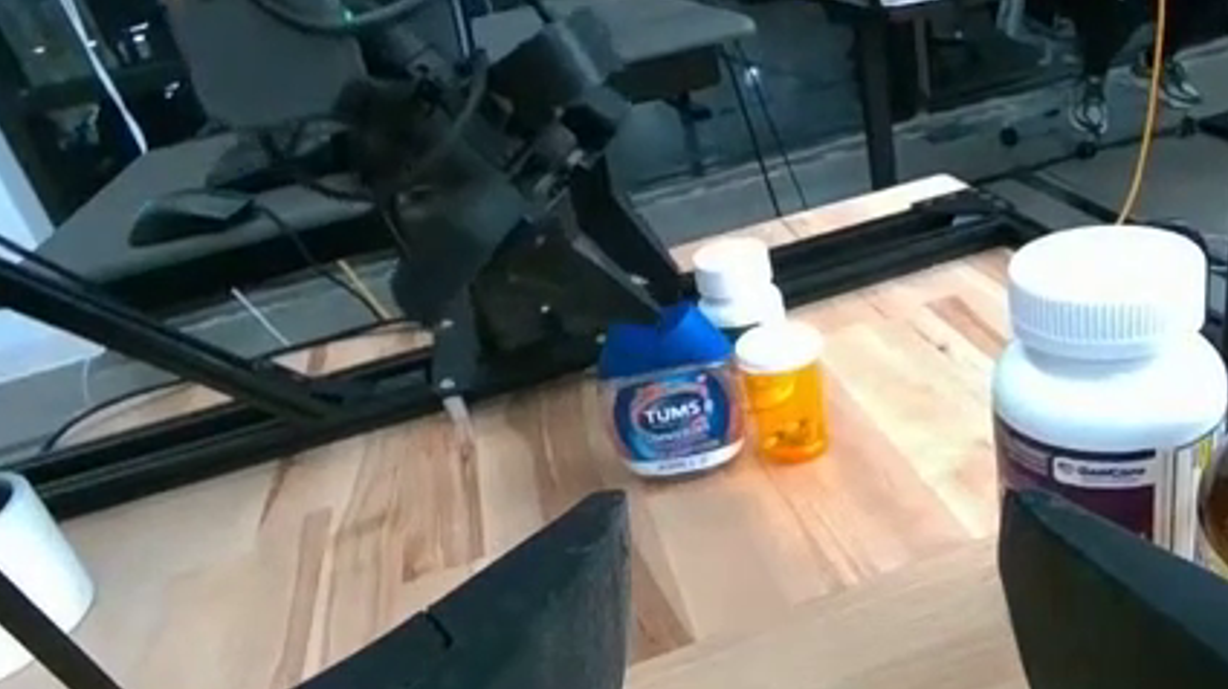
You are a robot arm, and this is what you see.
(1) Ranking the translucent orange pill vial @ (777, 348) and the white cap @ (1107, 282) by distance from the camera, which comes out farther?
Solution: The translucent orange pill vial.
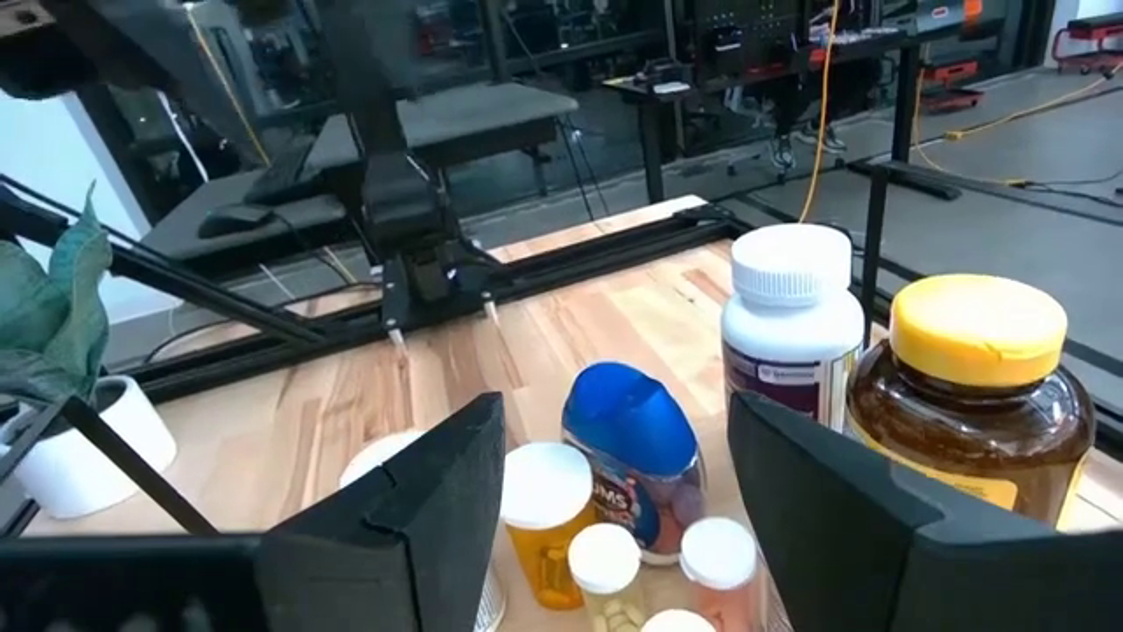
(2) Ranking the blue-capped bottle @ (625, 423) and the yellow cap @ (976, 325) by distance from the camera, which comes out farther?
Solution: The blue-capped bottle.
